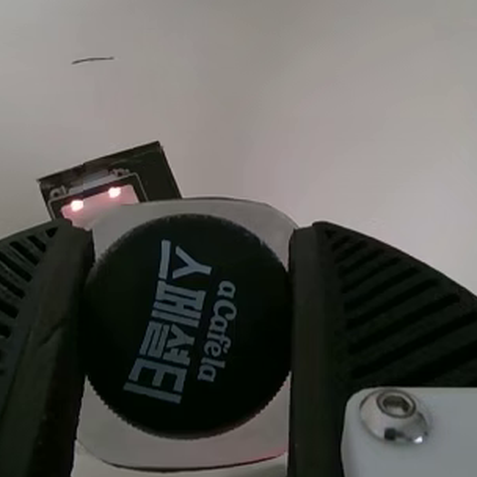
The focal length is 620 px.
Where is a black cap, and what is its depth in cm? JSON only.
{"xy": [187, 298], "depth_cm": 10.7}
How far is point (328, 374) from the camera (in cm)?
8.2
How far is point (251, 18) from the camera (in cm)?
37.8
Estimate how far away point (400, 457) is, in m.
0.063
